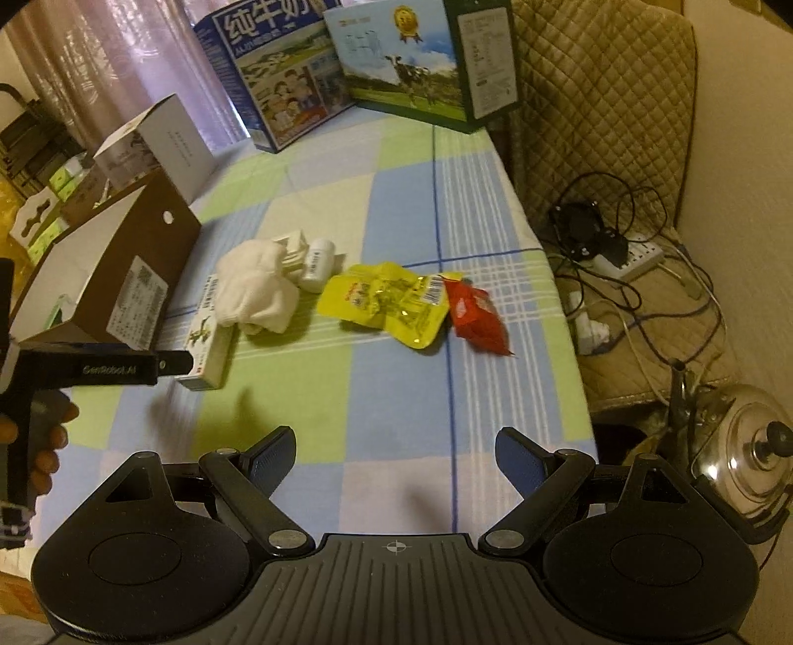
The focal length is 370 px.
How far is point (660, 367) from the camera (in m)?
0.520
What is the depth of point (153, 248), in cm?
37.5
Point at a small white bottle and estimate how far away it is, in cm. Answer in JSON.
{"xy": [317, 263], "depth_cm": 32.9}
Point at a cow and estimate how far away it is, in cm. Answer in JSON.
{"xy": [417, 65], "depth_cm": 39.2}
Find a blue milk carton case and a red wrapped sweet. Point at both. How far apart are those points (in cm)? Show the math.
Blue milk carton case: pixel (273, 75), depth ≈ 45.2 cm
Red wrapped sweet: pixel (476, 318), depth ≈ 24.5 cm
Difference across the image ≈ 47.8 cm
Depth difference = 45.2 - 24.5 = 20.7 cm
Straight-line distance = √(difference across the image² + depth difference²) = √(47.8² + 20.7²) = 52.1 cm
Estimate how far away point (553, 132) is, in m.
0.542
